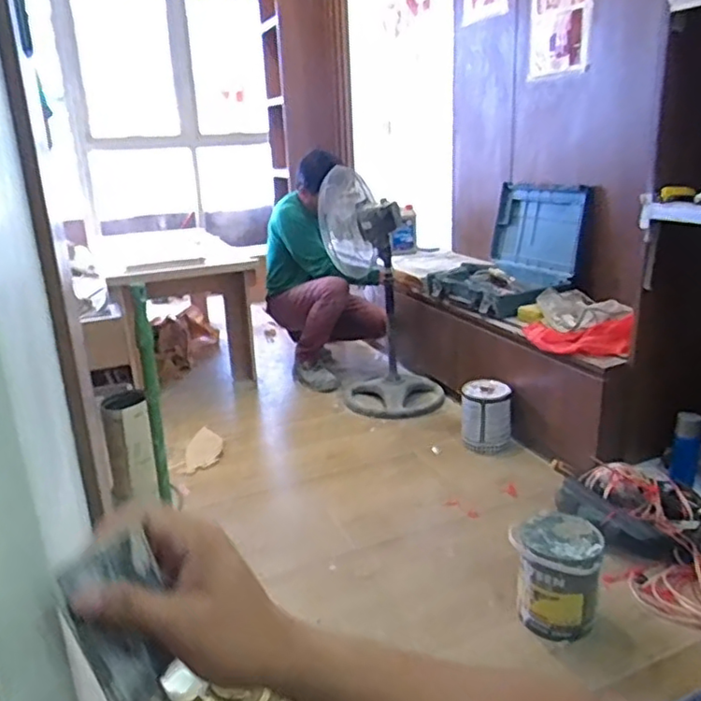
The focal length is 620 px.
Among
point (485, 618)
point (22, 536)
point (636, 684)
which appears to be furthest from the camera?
point (485, 618)

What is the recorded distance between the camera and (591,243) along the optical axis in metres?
2.318

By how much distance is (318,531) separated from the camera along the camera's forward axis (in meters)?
1.741

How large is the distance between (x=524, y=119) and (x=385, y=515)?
5.623 ft

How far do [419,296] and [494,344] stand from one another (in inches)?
20.46

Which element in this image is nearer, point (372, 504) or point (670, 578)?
point (670, 578)

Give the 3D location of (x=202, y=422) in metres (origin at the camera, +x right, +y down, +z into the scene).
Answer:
(-0.629, 0.303, 2.647)

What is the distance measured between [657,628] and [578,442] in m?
0.658

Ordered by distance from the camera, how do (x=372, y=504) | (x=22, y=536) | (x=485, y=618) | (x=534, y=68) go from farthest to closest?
(x=534, y=68)
(x=372, y=504)
(x=485, y=618)
(x=22, y=536)

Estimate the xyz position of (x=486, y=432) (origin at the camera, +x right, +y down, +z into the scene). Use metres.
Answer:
(0.454, 0.272, 2.073)

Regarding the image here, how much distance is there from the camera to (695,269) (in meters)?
1.527

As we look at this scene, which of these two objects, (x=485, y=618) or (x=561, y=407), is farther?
(x=561, y=407)

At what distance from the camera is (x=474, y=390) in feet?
7.024

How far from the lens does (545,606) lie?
1315mm

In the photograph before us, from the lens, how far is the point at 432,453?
2100mm

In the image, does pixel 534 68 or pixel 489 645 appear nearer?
pixel 489 645

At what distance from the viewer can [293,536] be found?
1.743 m

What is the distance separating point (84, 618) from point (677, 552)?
58.54 inches

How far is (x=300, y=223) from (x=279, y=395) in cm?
75.9

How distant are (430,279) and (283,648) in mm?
2228

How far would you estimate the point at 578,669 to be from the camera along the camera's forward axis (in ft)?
4.182

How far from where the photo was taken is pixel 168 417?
258.5 cm

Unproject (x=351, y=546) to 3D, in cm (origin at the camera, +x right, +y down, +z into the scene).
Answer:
(0.4, 52.3, 167.0)
